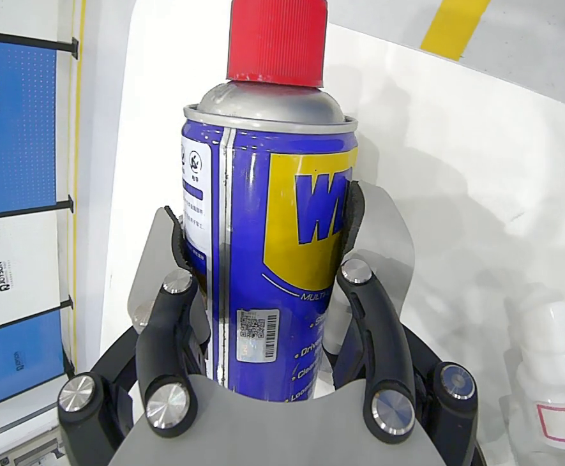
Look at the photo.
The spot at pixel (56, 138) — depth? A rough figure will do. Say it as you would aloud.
Eight feet.
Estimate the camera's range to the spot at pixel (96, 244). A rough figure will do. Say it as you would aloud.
Nine feet.
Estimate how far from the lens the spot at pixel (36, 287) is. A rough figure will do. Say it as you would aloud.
Ten feet.
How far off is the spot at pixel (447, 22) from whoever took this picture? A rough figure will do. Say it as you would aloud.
Two feet.
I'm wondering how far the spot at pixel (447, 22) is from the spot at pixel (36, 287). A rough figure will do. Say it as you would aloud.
Thirteen feet.
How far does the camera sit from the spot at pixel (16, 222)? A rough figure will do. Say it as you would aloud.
Nine feet.
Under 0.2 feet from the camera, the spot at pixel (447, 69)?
No.
